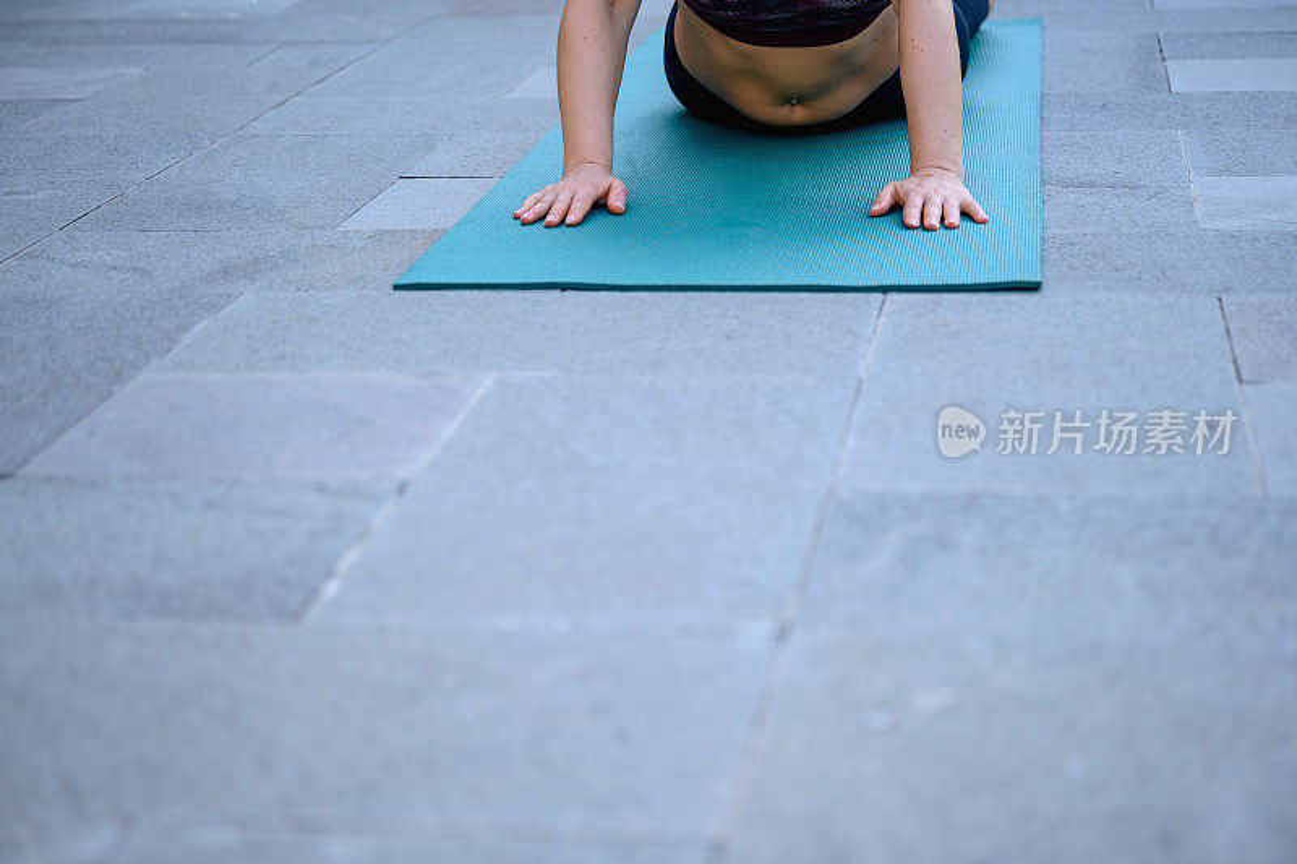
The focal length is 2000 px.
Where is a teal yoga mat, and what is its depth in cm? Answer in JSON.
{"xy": [770, 198], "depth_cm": 205.2}
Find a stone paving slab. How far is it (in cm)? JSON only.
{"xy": [539, 334], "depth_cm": 176.2}
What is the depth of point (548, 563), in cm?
144.2
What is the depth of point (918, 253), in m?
1.888
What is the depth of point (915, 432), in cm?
156.5
